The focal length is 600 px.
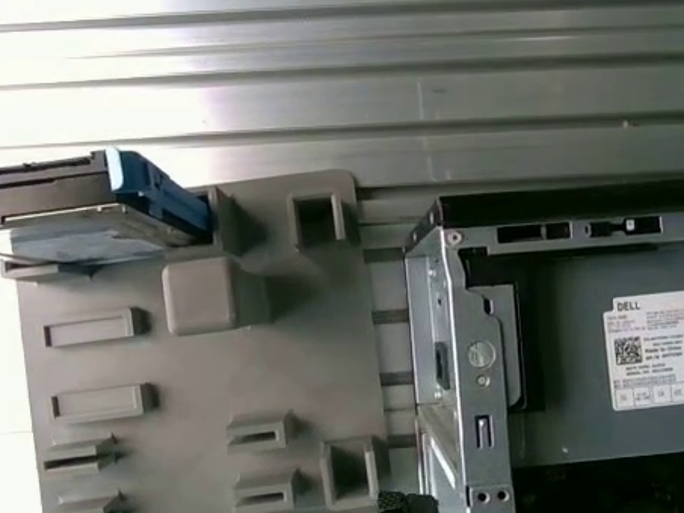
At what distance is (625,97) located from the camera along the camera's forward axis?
1.259 feet

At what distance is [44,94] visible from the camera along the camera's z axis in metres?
0.394

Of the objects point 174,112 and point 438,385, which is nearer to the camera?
point 438,385

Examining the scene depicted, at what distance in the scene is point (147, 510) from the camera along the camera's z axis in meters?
0.367

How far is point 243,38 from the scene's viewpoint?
1.291 feet

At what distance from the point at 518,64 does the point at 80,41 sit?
0.927ft

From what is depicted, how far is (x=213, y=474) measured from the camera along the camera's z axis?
36.7 cm

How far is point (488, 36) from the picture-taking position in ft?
1.277

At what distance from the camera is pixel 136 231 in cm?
28.0

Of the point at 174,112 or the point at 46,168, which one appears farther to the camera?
the point at 174,112

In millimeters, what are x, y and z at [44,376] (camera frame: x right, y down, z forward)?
(-183, 74, 373)

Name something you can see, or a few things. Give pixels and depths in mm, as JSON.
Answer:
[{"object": "disk", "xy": [71, 208], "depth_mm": 232}]

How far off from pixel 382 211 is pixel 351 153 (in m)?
0.043

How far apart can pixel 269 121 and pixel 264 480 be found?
223mm

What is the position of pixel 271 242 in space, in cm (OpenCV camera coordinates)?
(-4.4, -0.9, 37.7)

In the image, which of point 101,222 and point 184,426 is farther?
point 184,426

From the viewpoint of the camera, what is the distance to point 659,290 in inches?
8.61

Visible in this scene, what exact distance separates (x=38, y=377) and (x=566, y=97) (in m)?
0.378
